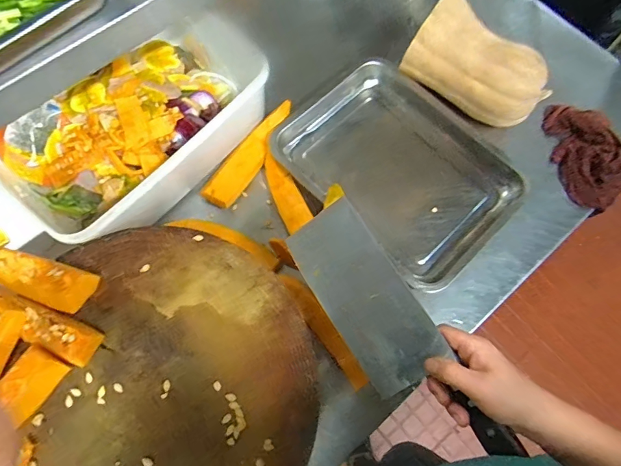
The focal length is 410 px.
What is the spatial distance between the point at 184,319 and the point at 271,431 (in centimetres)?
16.5

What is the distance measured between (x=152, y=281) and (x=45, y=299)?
12.0 centimetres

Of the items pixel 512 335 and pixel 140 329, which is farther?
pixel 512 335

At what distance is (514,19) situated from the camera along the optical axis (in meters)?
0.885

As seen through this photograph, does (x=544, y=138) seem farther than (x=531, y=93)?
Yes

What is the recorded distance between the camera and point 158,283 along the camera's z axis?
0.514 metres

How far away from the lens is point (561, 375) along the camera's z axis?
150.2 centimetres

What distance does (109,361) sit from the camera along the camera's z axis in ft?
1.593

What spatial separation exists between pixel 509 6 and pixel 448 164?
451 millimetres

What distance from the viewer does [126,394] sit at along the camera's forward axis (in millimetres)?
474

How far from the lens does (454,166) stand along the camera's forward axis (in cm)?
69.4

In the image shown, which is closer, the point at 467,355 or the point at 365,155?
the point at 467,355

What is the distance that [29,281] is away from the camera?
484 mm

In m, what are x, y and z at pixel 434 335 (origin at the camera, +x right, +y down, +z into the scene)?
(0.129, 0.105, 0.424)

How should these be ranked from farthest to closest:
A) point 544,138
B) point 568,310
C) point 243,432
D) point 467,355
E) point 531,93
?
point 568,310 > point 544,138 > point 531,93 > point 243,432 > point 467,355

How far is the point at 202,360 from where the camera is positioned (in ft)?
1.580

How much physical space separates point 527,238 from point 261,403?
476 mm

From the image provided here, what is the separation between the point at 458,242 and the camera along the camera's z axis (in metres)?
0.629

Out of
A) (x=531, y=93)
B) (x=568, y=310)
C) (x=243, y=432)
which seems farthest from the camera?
(x=568, y=310)

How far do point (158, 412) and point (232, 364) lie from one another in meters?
0.097

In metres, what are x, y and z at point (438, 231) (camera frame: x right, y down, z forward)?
(0.201, -0.002, 0.647)

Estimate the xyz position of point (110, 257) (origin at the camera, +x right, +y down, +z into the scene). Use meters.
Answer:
(-0.254, 0.032, 0.528)

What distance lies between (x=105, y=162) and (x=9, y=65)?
7.35 inches
